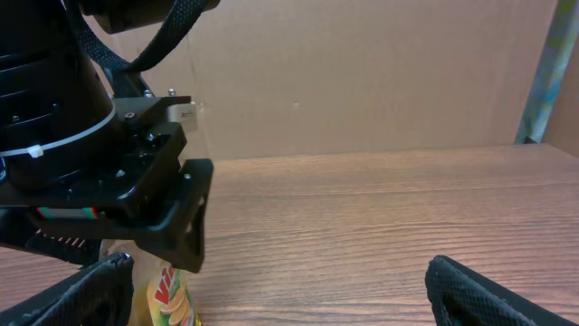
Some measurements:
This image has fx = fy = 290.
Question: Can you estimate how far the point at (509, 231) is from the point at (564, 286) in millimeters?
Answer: 89 millimeters

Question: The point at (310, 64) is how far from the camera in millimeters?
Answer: 565 millimeters

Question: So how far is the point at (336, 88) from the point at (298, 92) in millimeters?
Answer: 74 millimeters

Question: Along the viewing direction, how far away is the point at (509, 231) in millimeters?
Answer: 382 millimeters

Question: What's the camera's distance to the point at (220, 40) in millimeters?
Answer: 545 millimeters

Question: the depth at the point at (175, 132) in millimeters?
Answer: 164 millimeters

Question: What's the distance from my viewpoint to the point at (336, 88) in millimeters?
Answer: 585 millimeters

